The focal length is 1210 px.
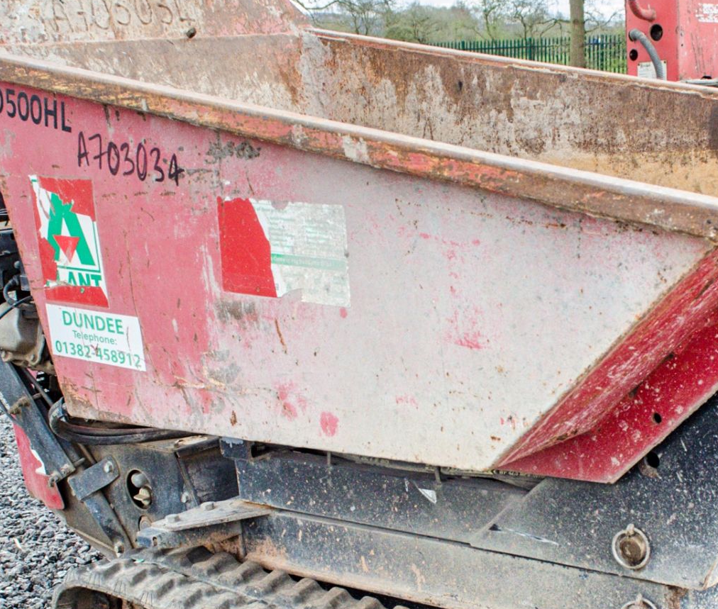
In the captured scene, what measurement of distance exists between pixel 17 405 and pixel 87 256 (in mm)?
890

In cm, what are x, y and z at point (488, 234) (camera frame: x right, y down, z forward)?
(24, -13, 224)

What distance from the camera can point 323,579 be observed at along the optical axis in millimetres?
3144

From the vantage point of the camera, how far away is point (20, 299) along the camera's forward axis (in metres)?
3.50

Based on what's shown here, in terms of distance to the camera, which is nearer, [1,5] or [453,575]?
[453,575]

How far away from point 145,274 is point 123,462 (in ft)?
2.88

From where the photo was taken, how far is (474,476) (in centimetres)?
284

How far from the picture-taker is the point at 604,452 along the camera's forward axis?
8.19 feet

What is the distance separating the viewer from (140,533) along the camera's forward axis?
3125mm

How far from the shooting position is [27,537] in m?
4.91

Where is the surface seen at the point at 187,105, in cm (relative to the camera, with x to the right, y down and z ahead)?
(-36, -42, 265)

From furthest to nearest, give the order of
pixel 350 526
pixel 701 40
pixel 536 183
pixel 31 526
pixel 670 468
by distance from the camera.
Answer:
pixel 701 40 → pixel 31 526 → pixel 350 526 → pixel 670 468 → pixel 536 183

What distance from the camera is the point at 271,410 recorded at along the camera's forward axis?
278cm

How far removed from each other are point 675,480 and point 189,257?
3.93ft

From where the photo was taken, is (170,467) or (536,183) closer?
(536,183)

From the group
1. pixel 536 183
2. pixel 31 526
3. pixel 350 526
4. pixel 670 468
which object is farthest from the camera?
pixel 31 526

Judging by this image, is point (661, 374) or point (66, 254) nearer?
point (661, 374)

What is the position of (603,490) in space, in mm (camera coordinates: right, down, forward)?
(535, 408, 2605)

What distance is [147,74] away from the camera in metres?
3.87

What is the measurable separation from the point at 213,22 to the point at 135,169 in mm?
1339

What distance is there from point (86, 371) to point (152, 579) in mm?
589

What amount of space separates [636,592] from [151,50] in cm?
230

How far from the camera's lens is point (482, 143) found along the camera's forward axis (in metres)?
3.78
